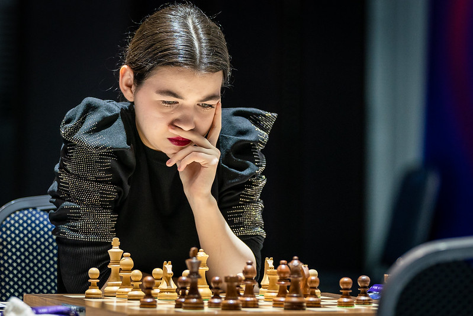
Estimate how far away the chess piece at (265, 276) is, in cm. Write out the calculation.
Edge pixels: (270, 257), (263, 295)
True size ≈ 6.1 cm
Apparent size = √((270 - 263)² + (295 - 257)²) = 39 px
Focal length ≈ 1640 px
Distance = focal length · true size / apparent size = 1640 · 6.1 / 39 = 256.5 cm
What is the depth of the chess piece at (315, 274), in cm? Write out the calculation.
Edge pixels: (312, 268), (316, 295)
True size ≈ 4.0 cm
Apparent size = √((316 - 312)² + (295 - 268)²) = 27 px
Distance = focal length · true size / apparent size = 1640 · 4.0 / 27 = 243.0 cm
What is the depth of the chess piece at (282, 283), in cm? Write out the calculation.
Edge pixels: (285, 260), (279, 307)
True size ≈ 6.8 cm
Apparent size = √((285 - 279)² + (307 - 260)²) = 47 px
Distance = focal length · true size / apparent size = 1640 · 6.8 / 47 = 237.3 cm
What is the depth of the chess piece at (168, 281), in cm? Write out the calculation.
Edge pixels: (170, 261), (167, 300)
True size ≈ 5.8 cm
Apparent size = √((170 - 167)² + (300 - 261)²) = 39 px
Distance = focal length · true size / apparent size = 1640 · 5.8 / 39 = 243.9 cm
